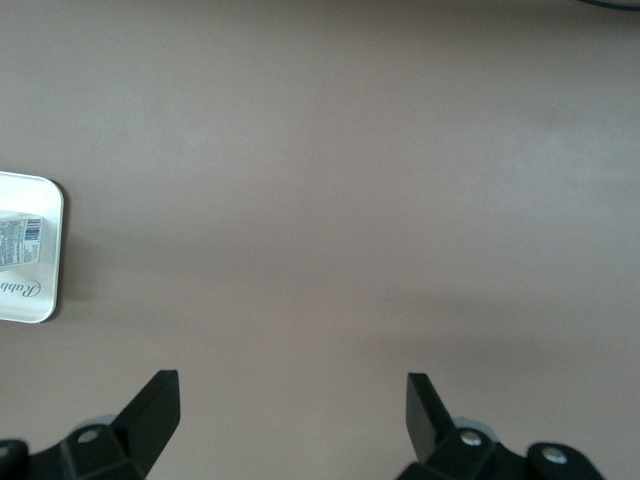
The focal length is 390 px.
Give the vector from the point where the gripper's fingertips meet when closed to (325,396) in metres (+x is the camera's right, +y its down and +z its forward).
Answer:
(0.016, 0.185, 0.446)

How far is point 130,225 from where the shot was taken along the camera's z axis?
1.893 ft

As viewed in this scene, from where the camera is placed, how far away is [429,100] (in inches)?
22.14

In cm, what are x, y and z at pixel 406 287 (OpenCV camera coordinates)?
(12.8, 7.0, 59.2)

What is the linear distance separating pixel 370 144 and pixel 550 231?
30.5 centimetres

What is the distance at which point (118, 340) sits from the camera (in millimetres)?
596

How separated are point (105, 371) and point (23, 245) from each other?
0.731ft

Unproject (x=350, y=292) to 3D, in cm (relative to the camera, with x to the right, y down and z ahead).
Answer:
(4.3, 7.8, 59.2)

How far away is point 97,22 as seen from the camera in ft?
1.788

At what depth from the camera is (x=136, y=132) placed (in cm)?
56.2

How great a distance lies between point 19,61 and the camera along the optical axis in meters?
0.550

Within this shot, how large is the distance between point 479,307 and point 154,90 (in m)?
0.584

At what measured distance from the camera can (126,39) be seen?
0.548 m

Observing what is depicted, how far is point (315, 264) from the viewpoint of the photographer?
0.586 m

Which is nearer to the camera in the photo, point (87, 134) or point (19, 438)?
point (87, 134)

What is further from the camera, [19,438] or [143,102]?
[19,438]

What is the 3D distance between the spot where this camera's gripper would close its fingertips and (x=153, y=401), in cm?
5.9

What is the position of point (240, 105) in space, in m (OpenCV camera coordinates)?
(-0.119, -0.197, 0.560)

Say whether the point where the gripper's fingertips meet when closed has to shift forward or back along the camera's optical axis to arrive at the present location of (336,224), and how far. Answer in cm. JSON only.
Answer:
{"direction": "forward", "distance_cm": 41.7}

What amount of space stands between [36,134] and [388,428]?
69.7 cm

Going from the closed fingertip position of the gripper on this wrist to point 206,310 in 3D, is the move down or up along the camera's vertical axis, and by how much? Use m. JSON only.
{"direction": "down", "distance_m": 0.046}

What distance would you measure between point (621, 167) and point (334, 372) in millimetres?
536

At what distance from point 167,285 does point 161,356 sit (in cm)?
11.4

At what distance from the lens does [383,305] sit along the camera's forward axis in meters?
0.595
